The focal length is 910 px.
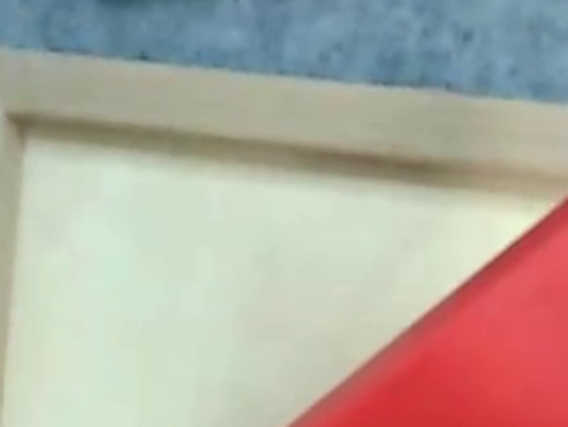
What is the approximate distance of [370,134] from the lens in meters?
0.14

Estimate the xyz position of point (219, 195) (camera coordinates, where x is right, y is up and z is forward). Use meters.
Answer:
(-0.010, 0.003, 0.145)

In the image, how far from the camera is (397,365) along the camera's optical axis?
0.10 metres

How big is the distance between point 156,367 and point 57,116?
42mm

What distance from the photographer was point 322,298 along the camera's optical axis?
14.1cm

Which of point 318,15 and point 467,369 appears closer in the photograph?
point 467,369

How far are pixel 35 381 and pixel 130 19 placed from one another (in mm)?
61

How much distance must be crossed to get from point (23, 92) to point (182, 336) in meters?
0.04

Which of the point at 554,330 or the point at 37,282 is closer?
the point at 554,330

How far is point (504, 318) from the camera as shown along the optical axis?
0.309 ft

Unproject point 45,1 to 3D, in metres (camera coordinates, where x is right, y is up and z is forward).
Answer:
(-0.038, 0.034, 0.153)

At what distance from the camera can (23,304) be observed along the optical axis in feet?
0.50

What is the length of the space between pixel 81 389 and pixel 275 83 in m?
0.06

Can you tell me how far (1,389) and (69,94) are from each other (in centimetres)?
5.0

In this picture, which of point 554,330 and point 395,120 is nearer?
point 554,330

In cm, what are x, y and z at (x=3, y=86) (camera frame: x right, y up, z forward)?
(-4.4, 2.0, 14.8)

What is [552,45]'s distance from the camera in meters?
0.14

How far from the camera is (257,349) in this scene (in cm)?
14.3

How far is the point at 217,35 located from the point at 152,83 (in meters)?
0.01

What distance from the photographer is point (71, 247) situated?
150 millimetres

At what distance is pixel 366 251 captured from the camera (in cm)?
14.0
